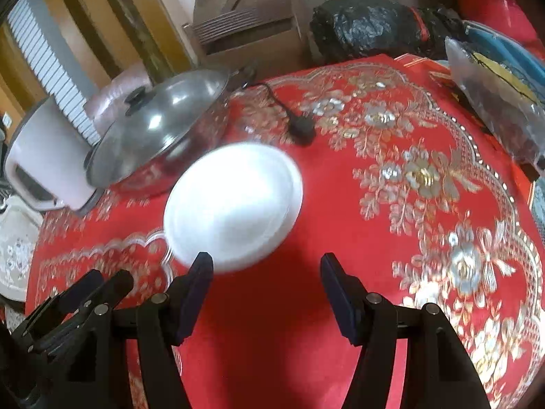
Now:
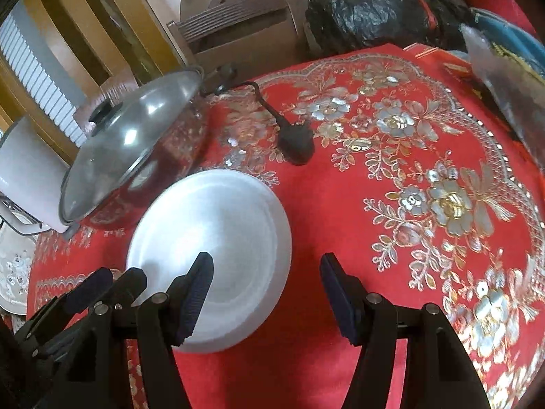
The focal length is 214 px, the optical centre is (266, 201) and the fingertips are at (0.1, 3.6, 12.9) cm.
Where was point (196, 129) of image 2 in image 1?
[221, 117]
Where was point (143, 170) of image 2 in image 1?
[179, 145]
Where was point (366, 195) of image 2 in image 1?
[354, 167]
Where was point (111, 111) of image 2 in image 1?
[145, 97]
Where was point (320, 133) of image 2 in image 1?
[320, 125]
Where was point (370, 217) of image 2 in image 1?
[357, 182]
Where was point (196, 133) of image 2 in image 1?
[221, 120]
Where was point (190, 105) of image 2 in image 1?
[219, 97]
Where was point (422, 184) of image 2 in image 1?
[398, 161]
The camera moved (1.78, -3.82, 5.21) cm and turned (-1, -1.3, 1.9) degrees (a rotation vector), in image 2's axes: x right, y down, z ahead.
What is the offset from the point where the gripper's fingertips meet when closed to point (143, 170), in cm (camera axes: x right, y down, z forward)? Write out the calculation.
Match in image 1: (179, 145)
Lens distortion: too large to triangulate
Estimated depth ≈ 16.1 cm
Right of the camera ≈ -10.6 cm
Down from the camera ≈ -2.7 cm
From the fingertips = (right, down, depth) - fingertips = (-10.6, -2.7, 16.1) - (0.1, 3.6, 12.9) = (-10.7, -6.3, 3.2) cm
Between the fingers? no
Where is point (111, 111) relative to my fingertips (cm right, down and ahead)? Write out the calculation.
Match in image 1: (145, 97)
Lens distortion: too large to triangulate
Estimated depth ≈ 19.0 cm
Right of the camera ≈ -18.6 cm
Down from the camera ≈ -10.8 cm
From the fingertips = (right, down, depth) - fingertips = (-18.6, -10.8, 19.0) - (0.1, 3.6, 12.9) = (-18.7, -14.4, 6.1) cm
Between the fingers? no
